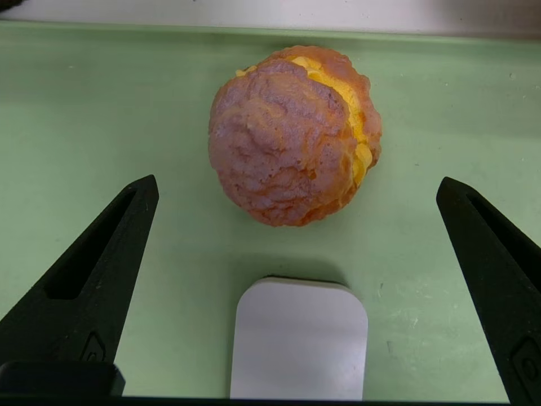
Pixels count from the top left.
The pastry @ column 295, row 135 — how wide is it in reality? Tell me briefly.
7.1 cm, roughly.
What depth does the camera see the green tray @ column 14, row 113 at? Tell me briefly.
Estimated at 20.3 cm.
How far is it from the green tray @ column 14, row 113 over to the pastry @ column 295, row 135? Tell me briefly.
That's roughly 17.0 cm.
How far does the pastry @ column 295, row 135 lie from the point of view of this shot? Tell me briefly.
Maybe 12.9 cm.
